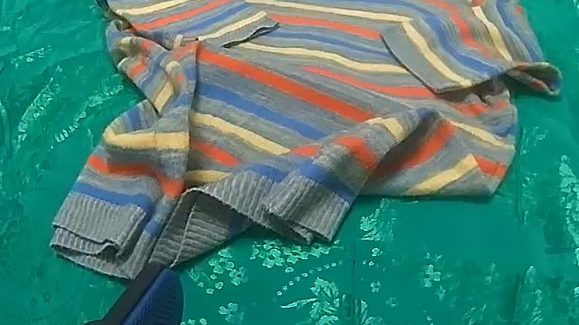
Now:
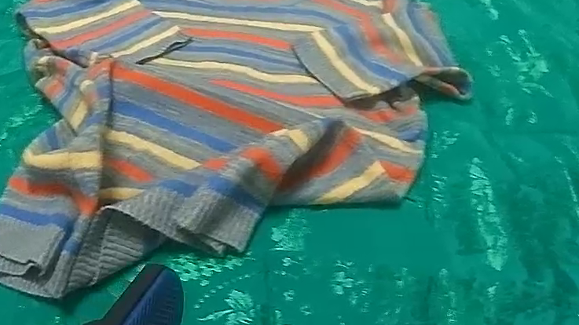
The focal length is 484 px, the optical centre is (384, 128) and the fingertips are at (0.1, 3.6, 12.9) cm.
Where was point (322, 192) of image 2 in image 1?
[414, 183]
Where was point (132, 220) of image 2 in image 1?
[218, 204]
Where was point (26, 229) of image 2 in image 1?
[104, 208]
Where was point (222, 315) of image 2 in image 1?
[306, 303]
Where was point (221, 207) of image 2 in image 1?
[312, 194]
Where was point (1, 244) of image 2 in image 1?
[77, 222]
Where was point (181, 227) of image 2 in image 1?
[270, 212]
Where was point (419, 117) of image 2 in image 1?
[509, 111]
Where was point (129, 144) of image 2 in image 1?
[215, 128]
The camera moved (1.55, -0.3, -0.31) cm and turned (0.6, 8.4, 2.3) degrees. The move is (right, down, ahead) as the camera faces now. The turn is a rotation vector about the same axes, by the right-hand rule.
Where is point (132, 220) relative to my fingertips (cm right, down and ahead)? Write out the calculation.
Same point in image 1: (218, 204)
Lens distortion: too large to triangulate
Depth: about 25.3 cm
Right of the camera: about -14.8 cm
Down from the camera: about 5.4 cm
Offset = (right, down, depth) - fingertips = (-14.8, 5.4, 25.3) - (0.1, 3.6, 12.9) = (-14.9, 1.8, 12.4) cm
Would the fingertips close on that exact spot? no
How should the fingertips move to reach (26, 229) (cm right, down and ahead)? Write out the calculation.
Same point in image 1: (104, 208)
Lens distortion: too large to triangulate
Depth: about 23.9 cm
Right of the camera: about -22.6 cm
Down from the camera: about 6.4 cm
Offset = (right, down, depth) - fingertips = (-22.6, 6.4, 23.9) - (0.1, 3.6, 12.9) = (-22.7, 2.8, 11.0) cm
Would the fingertips close on that exact spot? no
